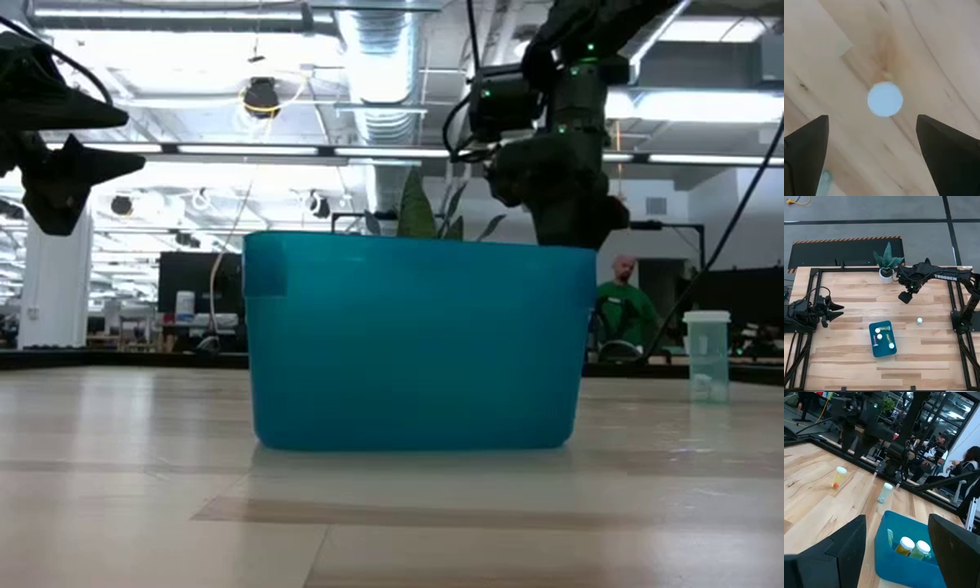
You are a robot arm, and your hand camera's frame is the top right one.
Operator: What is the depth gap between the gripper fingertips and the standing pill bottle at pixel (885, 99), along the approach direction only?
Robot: 1.4in
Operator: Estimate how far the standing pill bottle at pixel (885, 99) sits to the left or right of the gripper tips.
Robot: 0.5in to the right
